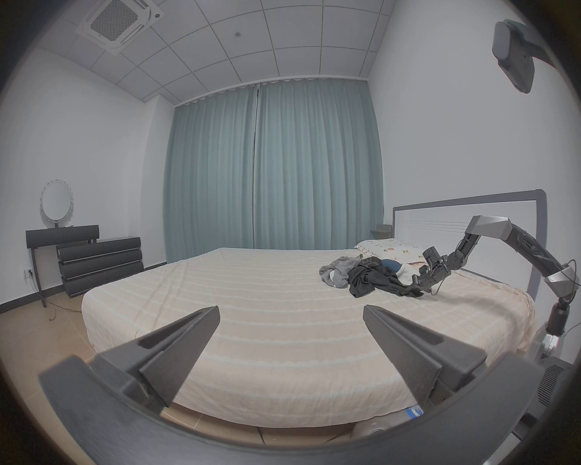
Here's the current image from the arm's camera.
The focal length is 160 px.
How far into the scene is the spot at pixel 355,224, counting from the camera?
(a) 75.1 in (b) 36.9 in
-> a
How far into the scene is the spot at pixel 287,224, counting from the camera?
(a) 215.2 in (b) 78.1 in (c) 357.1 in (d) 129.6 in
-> b
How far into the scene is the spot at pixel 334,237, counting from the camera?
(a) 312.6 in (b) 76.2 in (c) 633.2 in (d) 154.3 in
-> b
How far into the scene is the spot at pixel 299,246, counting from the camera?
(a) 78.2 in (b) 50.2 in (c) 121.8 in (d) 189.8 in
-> a
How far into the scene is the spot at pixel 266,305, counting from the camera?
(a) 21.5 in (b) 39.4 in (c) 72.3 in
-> a
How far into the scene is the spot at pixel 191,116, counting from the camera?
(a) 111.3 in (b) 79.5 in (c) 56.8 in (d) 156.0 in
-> b
